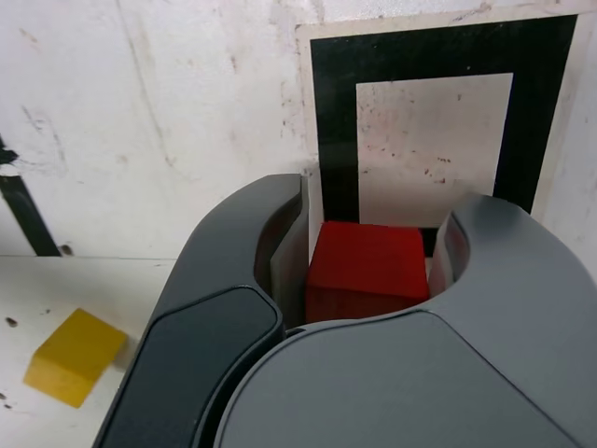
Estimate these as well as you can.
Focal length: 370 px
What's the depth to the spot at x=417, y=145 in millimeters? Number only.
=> 160
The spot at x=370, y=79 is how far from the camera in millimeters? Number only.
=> 150
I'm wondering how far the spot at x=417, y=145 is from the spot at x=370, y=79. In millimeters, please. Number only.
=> 35
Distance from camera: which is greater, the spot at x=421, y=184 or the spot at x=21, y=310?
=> spot at x=21, y=310
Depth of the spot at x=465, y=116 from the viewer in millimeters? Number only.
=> 151
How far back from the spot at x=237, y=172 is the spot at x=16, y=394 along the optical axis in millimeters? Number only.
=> 141
